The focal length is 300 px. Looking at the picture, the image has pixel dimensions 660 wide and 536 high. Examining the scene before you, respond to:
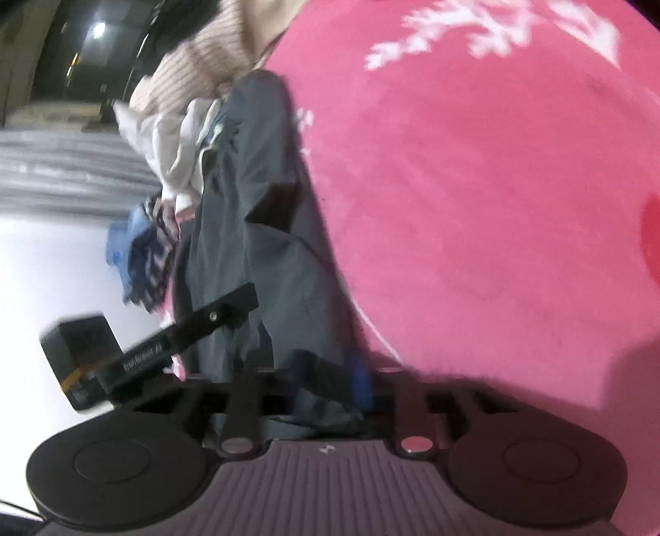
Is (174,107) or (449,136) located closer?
(449,136)

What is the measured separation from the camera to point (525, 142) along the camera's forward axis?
102 mm

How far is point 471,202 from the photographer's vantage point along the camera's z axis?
0.125 metres

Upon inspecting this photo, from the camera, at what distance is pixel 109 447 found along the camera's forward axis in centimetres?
4.7

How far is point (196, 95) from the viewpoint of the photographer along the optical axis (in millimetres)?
409

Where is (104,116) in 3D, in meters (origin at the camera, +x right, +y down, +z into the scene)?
(-2.036, -1.536, 1.943)

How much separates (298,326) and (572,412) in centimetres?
13.9

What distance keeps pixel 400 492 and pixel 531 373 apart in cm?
8.4

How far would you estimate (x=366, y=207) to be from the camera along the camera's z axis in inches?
7.02

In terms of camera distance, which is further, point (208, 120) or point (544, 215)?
point (208, 120)

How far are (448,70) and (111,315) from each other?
177.1 centimetres

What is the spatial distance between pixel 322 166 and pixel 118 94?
330.8 cm

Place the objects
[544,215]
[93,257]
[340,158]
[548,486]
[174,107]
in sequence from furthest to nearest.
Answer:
1. [93,257]
2. [174,107]
3. [340,158]
4. [544,215]
5. [548,486]

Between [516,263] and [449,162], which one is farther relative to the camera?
[449,162]

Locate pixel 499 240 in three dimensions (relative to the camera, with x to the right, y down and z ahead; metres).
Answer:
(0.072, -0.018, 0.114)

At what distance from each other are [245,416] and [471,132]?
0.487 ft

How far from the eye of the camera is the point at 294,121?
0.258 m

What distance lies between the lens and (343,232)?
0.633ft

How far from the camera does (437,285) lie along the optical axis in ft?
0.451

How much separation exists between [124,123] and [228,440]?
1.955 feet

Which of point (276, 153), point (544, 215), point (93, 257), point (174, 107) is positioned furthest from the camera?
point (93, 257)

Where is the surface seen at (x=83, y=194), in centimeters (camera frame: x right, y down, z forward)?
(-141.9, -52.5, 131.8)

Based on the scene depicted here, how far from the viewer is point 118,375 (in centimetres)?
16.9
